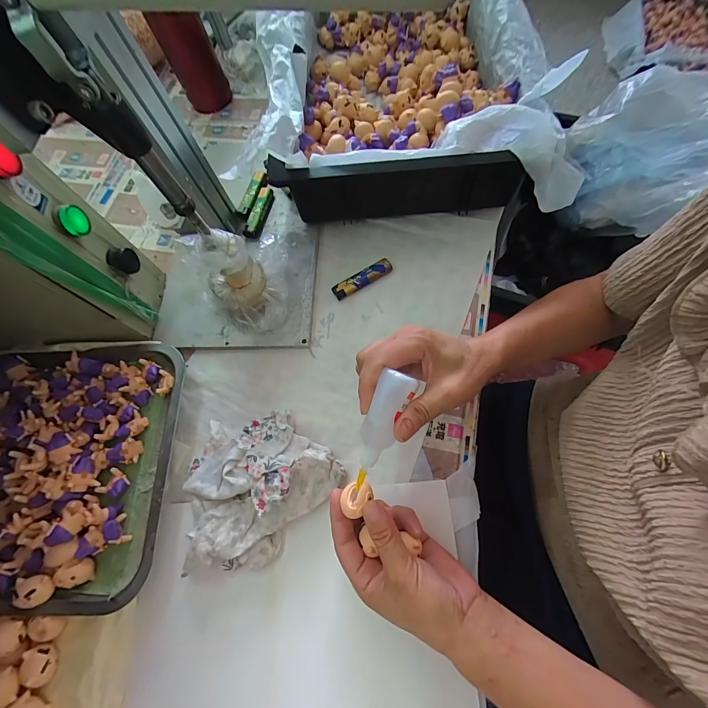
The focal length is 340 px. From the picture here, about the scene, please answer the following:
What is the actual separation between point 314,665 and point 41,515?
11.73 inches

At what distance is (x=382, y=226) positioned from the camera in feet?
1.495

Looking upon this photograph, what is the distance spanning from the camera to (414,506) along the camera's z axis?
0.332 m

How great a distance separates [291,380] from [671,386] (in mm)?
338

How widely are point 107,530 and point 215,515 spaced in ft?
0.325

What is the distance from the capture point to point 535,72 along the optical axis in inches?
15.25

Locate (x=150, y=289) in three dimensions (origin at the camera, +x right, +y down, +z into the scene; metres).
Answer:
(-0.264, -0.084, 0.436)

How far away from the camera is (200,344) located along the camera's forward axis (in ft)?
1.369

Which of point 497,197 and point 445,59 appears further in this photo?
point 445,59

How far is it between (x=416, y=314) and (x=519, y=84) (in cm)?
28.9

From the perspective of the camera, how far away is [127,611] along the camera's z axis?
30.9 centimetres

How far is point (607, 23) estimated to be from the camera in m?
1.401

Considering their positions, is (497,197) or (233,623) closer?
(233,623)

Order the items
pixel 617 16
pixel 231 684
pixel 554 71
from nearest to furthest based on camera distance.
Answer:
pixel 231 684 → pixel 554 71 → pixel 617 16

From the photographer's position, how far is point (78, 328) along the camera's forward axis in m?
0.406

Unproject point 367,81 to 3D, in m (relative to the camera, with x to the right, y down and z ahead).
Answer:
(0.021, -0.425, 0.525)

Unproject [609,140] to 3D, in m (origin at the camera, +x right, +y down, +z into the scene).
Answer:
(0.406, -0.338, 0.532)

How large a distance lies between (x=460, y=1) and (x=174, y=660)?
2.895ft

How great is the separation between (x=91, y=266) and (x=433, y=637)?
450 mm

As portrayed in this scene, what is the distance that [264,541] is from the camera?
0.324m

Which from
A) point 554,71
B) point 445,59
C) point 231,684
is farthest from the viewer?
point 445,59

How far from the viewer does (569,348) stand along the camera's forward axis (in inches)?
14.28
